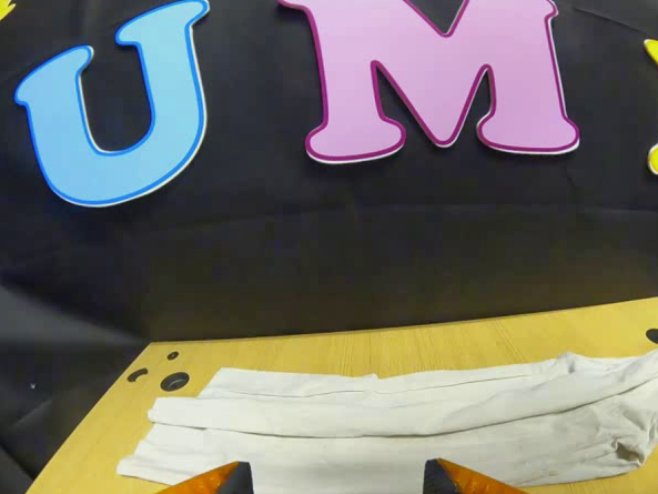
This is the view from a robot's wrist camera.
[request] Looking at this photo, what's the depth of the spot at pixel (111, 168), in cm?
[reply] 42.4 centimeters
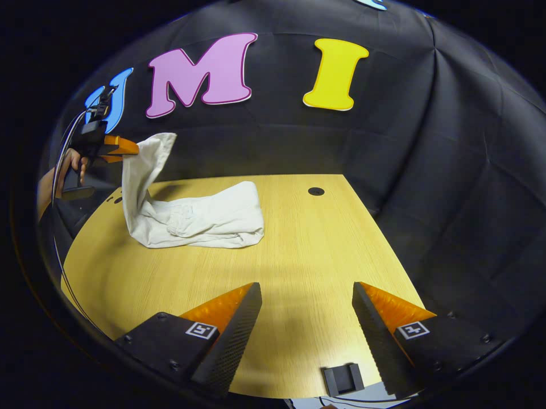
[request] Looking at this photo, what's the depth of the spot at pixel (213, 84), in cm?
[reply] 42.4 centimeters
